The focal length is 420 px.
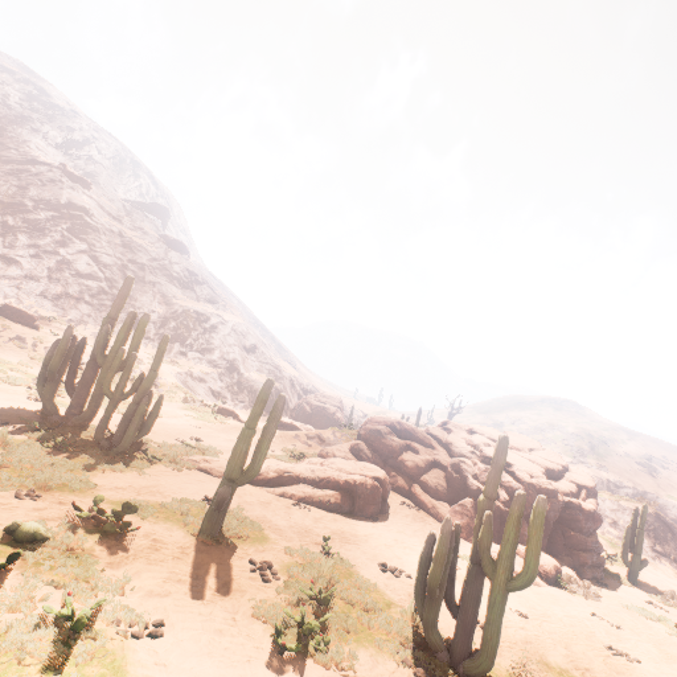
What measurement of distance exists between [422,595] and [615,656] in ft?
19.3

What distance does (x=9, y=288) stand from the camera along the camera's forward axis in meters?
37.3

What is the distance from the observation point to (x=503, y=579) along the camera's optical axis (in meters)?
6.92

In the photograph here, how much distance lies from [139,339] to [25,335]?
16099 mm

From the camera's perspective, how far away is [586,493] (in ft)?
65.0

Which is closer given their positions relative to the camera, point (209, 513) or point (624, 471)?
point (209, 513)

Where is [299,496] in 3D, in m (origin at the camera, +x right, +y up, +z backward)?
(-1.26, -5.29, -14.53)

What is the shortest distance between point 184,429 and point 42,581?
624 inches

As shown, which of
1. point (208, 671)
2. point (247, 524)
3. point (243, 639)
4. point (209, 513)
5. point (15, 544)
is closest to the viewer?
point (208, 671)

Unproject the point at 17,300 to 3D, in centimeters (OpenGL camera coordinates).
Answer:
(-2640, 318, -3655)

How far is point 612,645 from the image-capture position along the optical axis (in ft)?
33.5

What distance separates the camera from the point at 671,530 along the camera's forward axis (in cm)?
2905

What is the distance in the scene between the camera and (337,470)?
16.6 metres

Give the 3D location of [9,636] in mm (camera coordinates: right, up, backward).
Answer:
(-3571, -3251, -4987)

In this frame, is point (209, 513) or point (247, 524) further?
point (247, 524)

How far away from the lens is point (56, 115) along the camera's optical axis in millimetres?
71211

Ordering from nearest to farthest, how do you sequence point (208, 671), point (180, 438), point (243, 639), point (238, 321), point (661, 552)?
point (208, 671) → point (243, 639) → point (180, 438) → point (661, 552) → point (238, 321)

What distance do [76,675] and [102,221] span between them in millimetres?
58035

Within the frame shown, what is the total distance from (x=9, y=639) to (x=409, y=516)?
13735 mm

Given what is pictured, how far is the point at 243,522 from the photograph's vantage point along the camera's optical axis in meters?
10.5

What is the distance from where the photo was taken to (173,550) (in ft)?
27.1

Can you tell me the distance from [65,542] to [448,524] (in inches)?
245

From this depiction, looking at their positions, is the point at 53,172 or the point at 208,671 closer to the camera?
the point at 208,671
